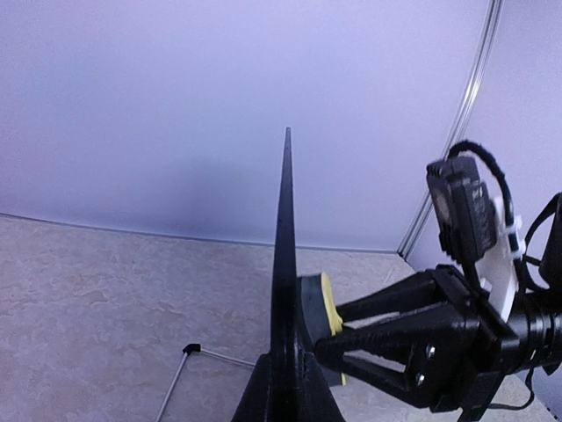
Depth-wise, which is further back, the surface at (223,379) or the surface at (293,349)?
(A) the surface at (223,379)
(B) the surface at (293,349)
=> A
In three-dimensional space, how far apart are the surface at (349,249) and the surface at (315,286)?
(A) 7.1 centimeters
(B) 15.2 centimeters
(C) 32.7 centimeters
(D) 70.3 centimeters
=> D
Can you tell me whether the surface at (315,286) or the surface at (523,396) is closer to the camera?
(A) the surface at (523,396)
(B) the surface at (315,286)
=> B
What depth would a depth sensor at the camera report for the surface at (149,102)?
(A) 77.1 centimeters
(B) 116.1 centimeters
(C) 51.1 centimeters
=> C
